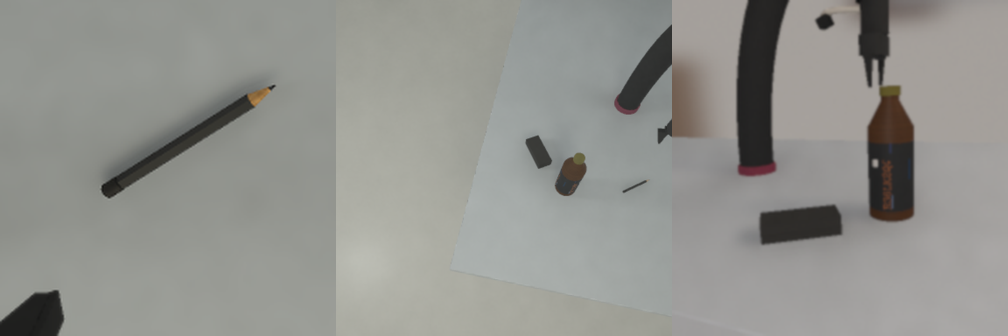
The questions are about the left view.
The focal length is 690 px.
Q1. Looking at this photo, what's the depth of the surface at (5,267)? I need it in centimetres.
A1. roughly 40.3 cm

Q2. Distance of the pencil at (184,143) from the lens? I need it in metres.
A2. roughly 0.345 m

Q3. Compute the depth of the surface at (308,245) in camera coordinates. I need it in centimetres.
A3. roughly 37.4 cm

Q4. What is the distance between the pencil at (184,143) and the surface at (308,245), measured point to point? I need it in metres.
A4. roughly 0.092 m

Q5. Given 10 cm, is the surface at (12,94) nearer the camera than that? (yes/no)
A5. no

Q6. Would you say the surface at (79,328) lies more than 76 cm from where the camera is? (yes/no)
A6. no

